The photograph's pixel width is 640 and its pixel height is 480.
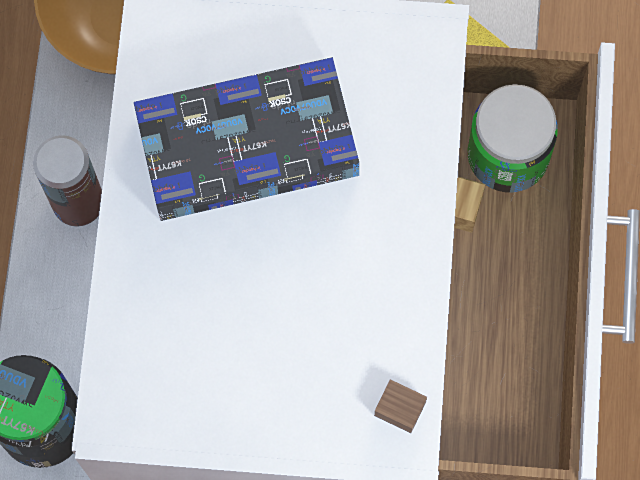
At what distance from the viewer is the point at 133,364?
1693mm

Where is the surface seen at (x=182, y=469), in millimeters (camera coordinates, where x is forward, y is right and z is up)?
(1680, -114, -190)

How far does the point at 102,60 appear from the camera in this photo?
6.786 feet

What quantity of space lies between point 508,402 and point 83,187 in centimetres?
45.6

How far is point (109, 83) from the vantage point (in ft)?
6.818

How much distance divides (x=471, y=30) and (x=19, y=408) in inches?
23.75

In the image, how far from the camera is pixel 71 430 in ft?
6.244

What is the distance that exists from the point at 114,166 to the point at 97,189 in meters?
0.248

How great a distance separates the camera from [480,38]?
205.9cm

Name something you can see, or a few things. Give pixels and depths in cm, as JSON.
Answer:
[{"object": "jar", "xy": [512, 138], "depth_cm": 179.1}, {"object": "block", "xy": [400, 406], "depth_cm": 165.7}]

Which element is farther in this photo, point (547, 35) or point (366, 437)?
point (547, 35)

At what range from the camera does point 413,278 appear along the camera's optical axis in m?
1.711

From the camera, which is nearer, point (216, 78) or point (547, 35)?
point (216, 78)

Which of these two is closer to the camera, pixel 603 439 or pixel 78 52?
pixel 78 52

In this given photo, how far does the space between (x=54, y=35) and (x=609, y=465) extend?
114.7cm

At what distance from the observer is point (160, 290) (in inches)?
67.34

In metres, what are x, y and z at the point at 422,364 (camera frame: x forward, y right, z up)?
(1.690, 0.085, -0.104)

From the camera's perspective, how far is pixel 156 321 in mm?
1703
